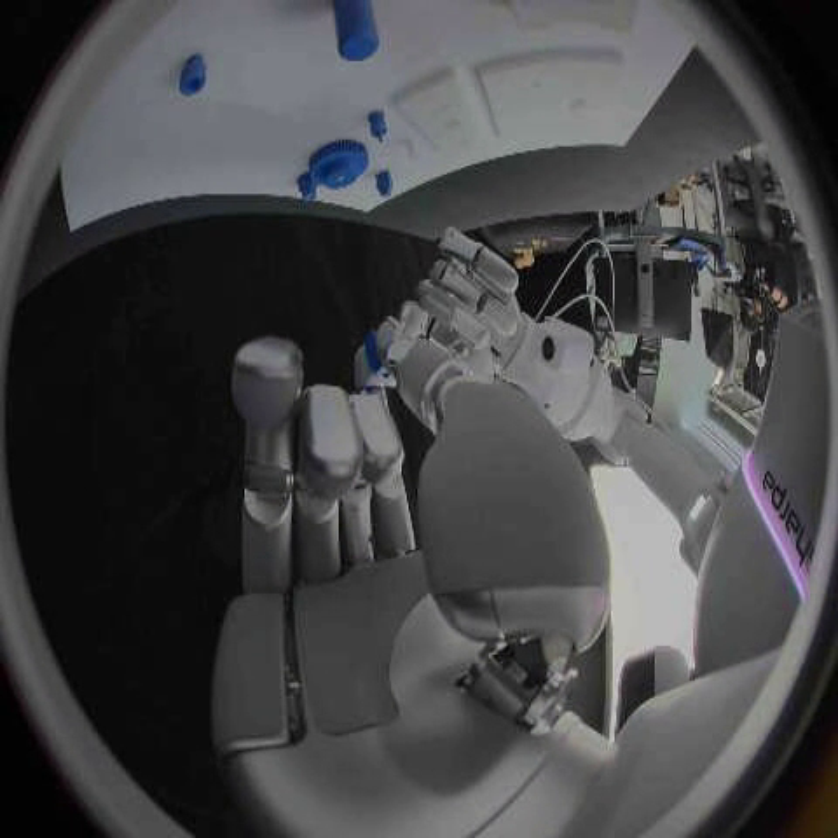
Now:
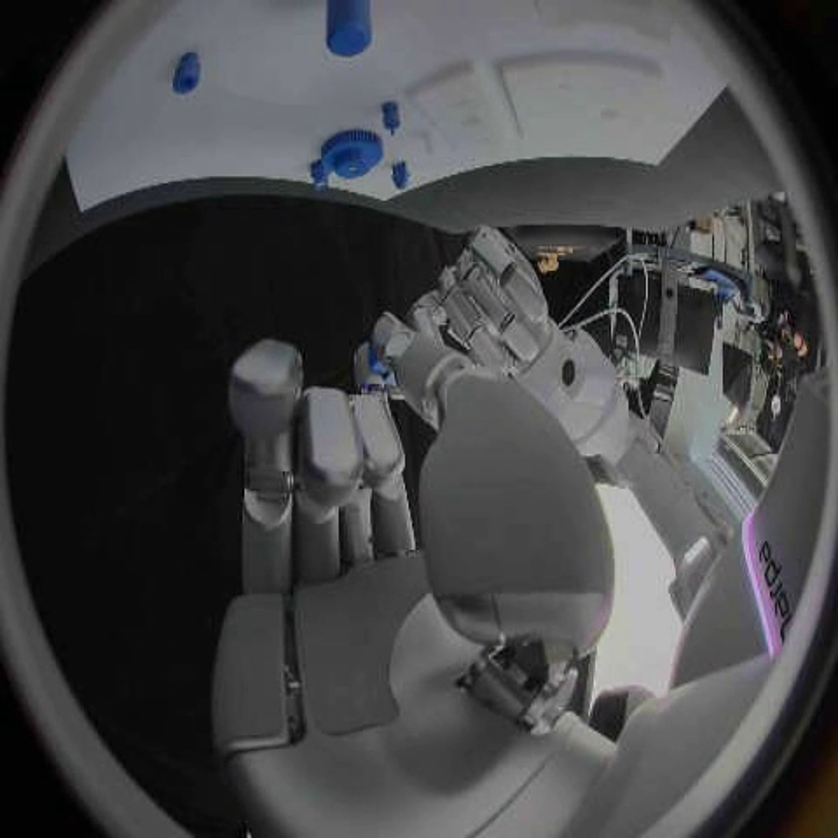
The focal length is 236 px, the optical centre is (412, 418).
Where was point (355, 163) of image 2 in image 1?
[342, 172]
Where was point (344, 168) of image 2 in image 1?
[332, 178]
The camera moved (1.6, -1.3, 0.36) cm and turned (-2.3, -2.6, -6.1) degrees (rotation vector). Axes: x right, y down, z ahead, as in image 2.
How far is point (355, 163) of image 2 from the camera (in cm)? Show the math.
Match in image 1: (342, 172)
Lens distortion: too large to triangulate
Depth by eye ≈ 17.7 cm
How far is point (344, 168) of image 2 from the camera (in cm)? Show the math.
Match in image 1: (332, 178)
Lens distortion: too large to triangulate
Depth by eye ≈ 17.9 cm
